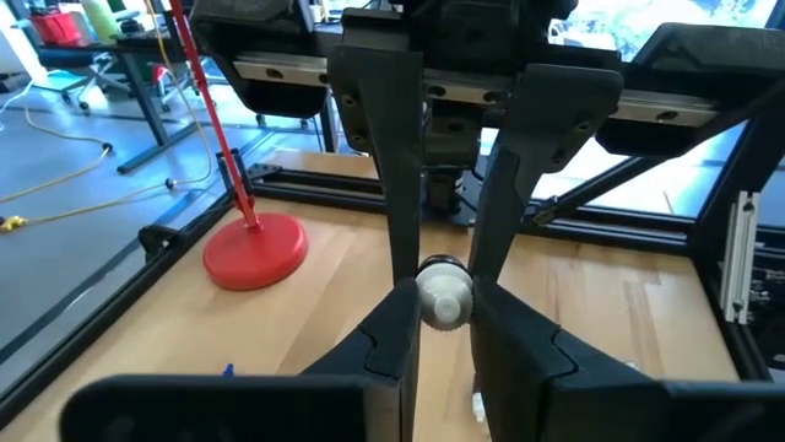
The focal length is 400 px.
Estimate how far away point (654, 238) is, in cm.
55.0
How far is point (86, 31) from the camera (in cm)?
212.7
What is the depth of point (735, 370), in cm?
41.5
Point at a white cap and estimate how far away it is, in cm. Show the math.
Position in the image: (443, 278)
Edge pixels: (440, 263), (453, 328)
Size in the image = √((453 - 440)² + (328 - 263)²) = 66 px
Actual size ≈ 1.8 cm
Depth = focal length × actual size / size in the image = 400 × 1.8 / 66 = 10.9 cm
